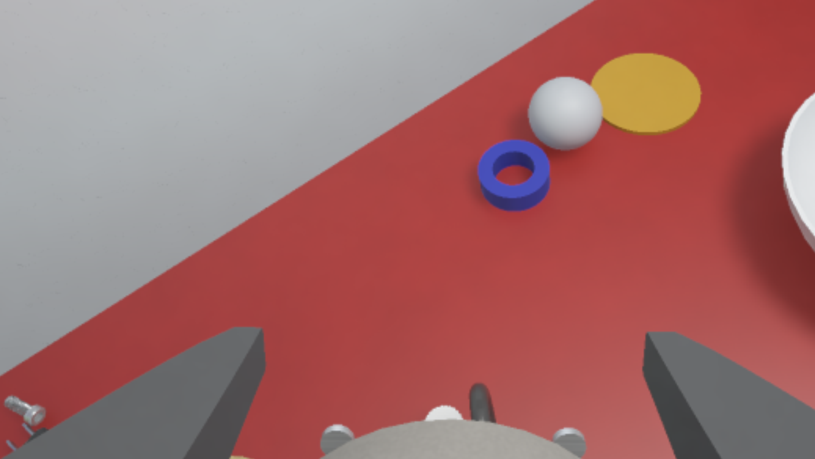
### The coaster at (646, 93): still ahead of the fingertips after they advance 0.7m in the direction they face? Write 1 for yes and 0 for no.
0

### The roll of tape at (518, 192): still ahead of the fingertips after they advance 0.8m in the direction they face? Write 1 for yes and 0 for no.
0

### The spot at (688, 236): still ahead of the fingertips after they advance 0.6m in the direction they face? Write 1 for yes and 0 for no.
0

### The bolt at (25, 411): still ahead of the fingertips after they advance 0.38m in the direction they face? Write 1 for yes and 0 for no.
0

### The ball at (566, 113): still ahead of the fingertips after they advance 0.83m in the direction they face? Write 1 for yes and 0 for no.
0

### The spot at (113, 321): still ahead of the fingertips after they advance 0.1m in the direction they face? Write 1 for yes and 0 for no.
1

